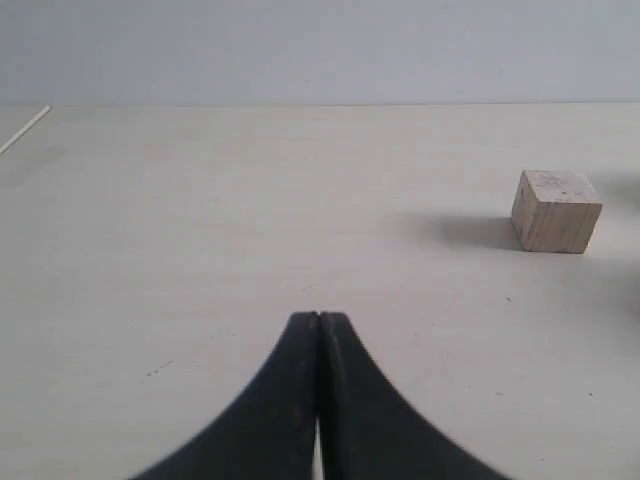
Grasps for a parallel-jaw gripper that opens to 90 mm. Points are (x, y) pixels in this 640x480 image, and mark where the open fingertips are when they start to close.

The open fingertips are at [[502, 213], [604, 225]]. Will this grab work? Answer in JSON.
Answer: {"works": true}

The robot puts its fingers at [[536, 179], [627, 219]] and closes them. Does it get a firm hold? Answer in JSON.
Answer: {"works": false, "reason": "slips"}

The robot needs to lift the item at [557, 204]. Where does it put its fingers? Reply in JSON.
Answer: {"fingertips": [[503, 205], [605, 229]]}

